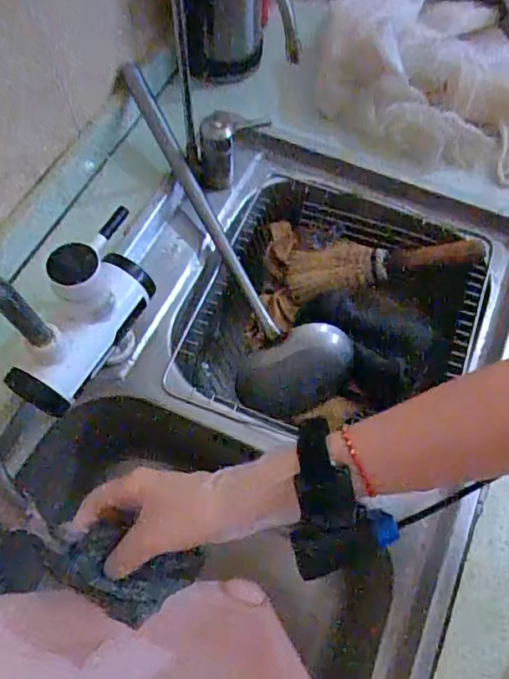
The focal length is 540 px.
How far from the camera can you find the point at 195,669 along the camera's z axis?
0.40m

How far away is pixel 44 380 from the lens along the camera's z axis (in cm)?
44.5

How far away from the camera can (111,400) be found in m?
0.52

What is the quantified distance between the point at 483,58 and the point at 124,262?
0.54 meters

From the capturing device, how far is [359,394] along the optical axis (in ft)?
2.00

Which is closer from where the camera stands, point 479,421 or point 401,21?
point 479,421

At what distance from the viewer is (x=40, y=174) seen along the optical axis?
56.9 cm

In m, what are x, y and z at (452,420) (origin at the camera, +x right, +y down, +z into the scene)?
(0.123, 0.050, 0.332)

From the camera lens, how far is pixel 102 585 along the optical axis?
36.8cm

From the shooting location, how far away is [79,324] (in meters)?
0.45

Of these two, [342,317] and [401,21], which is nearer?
[342,317]

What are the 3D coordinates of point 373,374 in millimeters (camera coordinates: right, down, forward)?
(133, 39, 602)

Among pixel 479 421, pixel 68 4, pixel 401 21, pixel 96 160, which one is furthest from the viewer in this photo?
pixel 401 21

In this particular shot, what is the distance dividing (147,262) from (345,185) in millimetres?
252

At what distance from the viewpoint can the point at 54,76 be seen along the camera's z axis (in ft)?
1.80

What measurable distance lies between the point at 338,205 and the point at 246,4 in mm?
239

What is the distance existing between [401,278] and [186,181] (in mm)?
269

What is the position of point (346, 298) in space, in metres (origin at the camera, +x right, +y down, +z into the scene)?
(0.108, -0.048, 0.630)

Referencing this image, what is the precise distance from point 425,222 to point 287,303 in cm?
18.3

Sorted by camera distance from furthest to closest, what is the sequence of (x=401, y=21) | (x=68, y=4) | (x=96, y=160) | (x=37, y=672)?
(x=401, y=21) > (x=96, y=160) > (x=68, y=4) > (x=37, y=672)

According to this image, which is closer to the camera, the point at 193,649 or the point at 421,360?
the point at 193,649

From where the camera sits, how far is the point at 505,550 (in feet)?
1.49

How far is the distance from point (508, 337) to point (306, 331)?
20.7 centimetres
